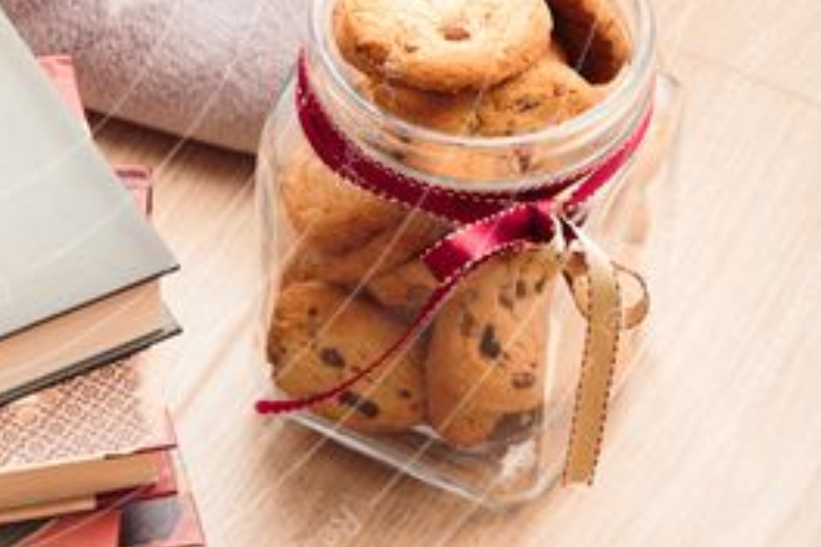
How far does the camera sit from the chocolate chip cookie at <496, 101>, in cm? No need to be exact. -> 106 cm
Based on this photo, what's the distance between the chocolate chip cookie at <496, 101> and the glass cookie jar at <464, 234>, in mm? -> 33 mm
